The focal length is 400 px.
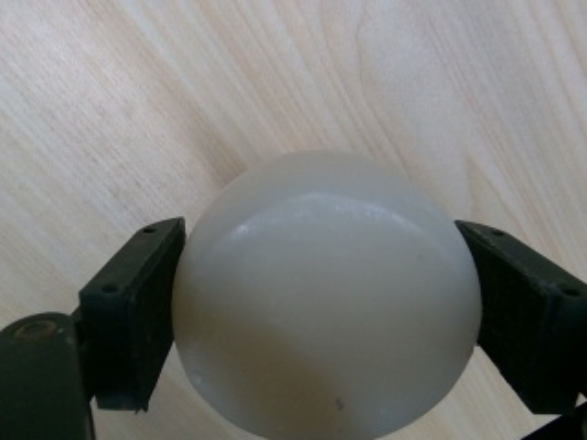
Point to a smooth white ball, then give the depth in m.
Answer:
[325,303], 0.075 m

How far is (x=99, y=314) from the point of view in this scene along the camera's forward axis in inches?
2.56

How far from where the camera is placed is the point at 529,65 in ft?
0.472

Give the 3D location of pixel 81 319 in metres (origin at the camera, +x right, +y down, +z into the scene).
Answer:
(-0.037, 0.017, 0.067)

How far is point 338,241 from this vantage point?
0.072 metres

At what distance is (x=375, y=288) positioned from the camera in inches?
2.94

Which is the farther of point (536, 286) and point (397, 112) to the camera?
point (397, 112)

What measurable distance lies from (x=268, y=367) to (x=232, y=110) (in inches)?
3.57

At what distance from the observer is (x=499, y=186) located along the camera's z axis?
157 mm

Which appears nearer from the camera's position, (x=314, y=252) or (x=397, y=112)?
(x=314, y=252)

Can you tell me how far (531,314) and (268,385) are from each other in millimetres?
51

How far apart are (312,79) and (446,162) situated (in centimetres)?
5.9

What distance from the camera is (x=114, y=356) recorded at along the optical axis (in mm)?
67

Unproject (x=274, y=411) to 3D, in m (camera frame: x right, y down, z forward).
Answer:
(-0.004, 0.040, 0.082)

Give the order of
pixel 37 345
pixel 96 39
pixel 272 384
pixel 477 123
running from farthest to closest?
1. pixel 477 123
2. pixel 96 39
3. pixel 272 384
4. pixel 37 345

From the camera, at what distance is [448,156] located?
0.151 meters

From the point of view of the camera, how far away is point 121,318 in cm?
6.5

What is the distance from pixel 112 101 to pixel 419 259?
11.3 centimetres
